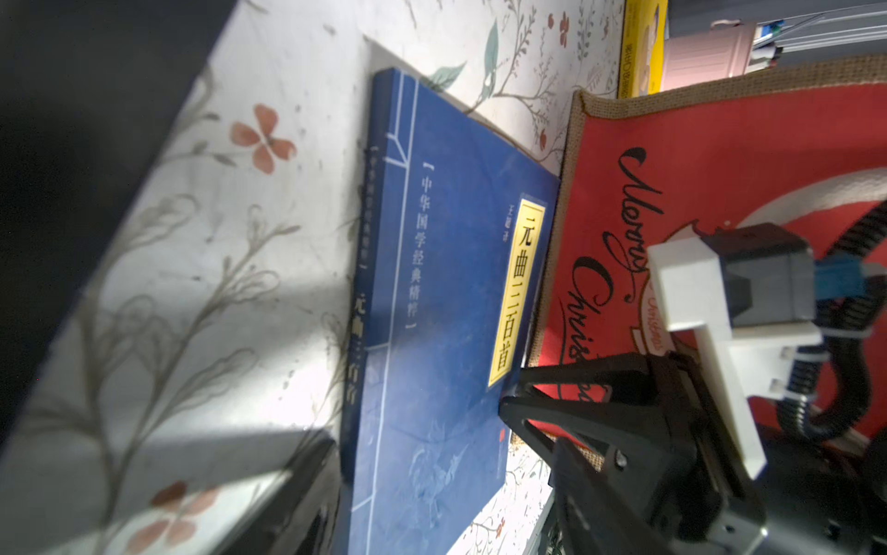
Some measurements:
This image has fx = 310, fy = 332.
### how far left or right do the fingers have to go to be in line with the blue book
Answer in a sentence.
The lateral shift required before the jaws line up with the blue book is 0.6 cm right.

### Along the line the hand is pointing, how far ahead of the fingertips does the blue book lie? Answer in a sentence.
Only counting the approach direction, the blue book is forward of the fingertip plane by 5.2 cm.

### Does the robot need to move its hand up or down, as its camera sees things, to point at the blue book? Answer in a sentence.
In the wrist camera image, pointing straight at the blue book requires the gripper to move up.

